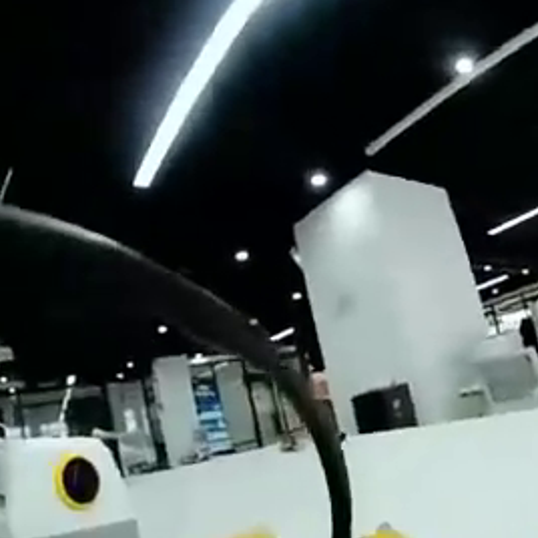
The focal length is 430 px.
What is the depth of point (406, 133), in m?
3.308
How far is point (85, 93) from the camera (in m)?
2.037
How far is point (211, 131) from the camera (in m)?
2.805
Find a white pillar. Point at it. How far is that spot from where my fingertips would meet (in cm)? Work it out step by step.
Where the fingertips would meet: pixel (349, 507), depth: about 12.8 cm
White pillar: pixel (396, 306), depth: about 302.0 cm
Forward = object depth - fingertip depth = 302.0 - 12.8 = 289.2 cm
Right of the fingertips: about 58.1 cm
Down from the fingertips: about -26.0 cm
Distance = sqrt(forward^2 + right^2 + down^2) = sqrt(289.2^2 + 58.1^2 + (-26.0)^2) = 296.1 cm
